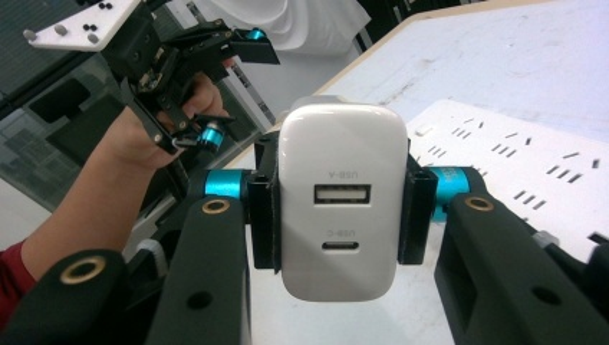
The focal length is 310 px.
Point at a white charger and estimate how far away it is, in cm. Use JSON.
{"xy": [343, 140], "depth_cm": 8.5}
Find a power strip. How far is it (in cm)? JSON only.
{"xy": [540, 164], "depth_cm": 19.3}
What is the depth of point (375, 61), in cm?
56.5
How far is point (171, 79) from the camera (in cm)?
27.4
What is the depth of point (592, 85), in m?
0.25
